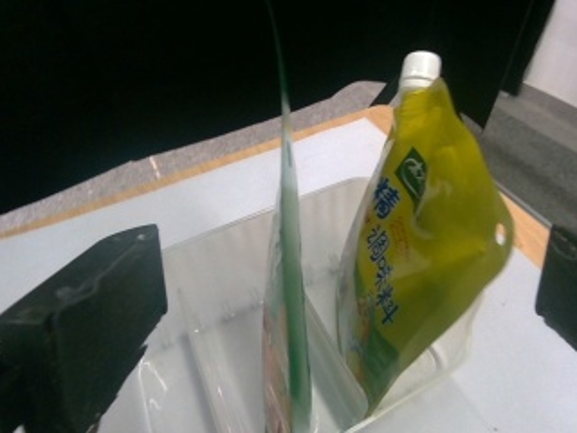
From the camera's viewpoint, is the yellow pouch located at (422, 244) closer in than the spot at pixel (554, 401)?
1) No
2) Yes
2) Yes

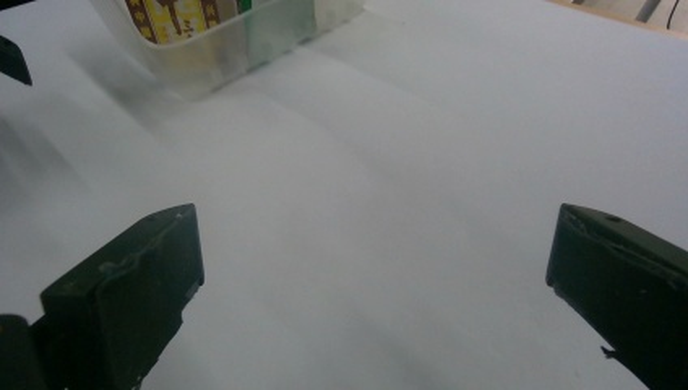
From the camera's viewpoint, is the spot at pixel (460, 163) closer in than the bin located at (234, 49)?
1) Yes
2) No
1) Yes

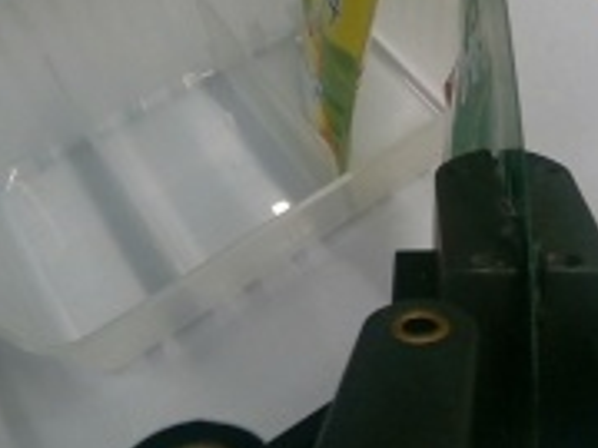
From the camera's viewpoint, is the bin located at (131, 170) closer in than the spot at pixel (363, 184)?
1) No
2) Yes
1) No

